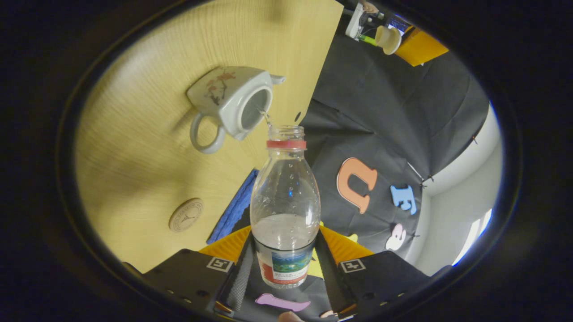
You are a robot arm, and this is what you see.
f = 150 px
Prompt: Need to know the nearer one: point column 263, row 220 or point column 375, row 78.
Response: point column 263, row 220

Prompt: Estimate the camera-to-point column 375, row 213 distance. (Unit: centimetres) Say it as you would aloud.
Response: seventy-five centimetres

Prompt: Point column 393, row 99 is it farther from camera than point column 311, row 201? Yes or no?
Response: yes

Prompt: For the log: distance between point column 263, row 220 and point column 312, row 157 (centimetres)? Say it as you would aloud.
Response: seventy-one centimetres

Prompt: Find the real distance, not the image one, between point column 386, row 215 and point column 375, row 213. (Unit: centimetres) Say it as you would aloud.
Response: twelve centimetres

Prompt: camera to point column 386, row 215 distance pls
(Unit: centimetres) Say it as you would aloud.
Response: seventy-six centimetres

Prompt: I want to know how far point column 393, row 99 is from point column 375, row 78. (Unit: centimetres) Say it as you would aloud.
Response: nineteen centimetres

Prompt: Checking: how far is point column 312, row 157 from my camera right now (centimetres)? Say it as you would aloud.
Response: seventy-eight centimetres

